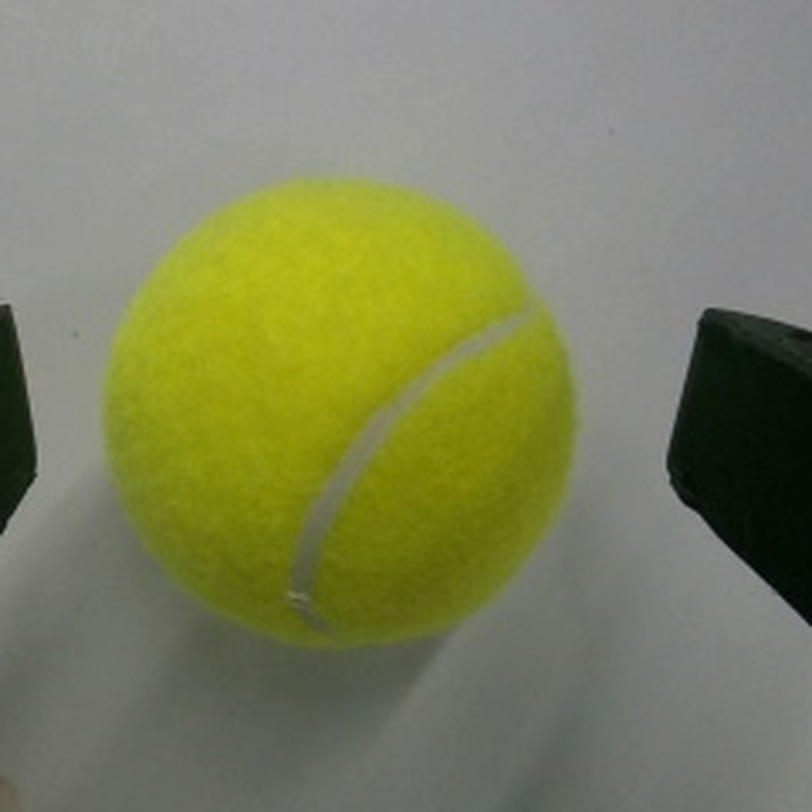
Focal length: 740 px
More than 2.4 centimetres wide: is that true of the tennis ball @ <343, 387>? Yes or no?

yes

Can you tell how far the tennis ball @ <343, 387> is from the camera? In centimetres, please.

7.8

